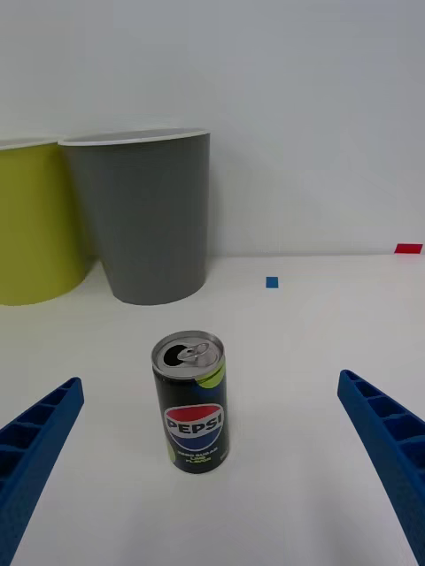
How far is point (x=250, y=432) from me, looking through this camera?
=> Estimated at 30.4cm.
How far from the camera would you say point (x=71, y=242) is?
=> It's roughly 55.5cm from the lens.
Is point (x=350, y=232) farther from the camera than point (x=119, y=290), or is it the other way around?
=> Point (x=350, y=232) is further.
Is it point (x=112, y=247) or point (x=374, y=241) that's closer to the camera?
=> Closer: point (x=112, y=247)
Depth of point (x=349, y=34) from the viewer?
=> About 47.8cm from the camera.
If I drew a straight line from point (x=350, y=232) to point (x=71, y=242), how long would it be?
=> It's about 47.4cm.
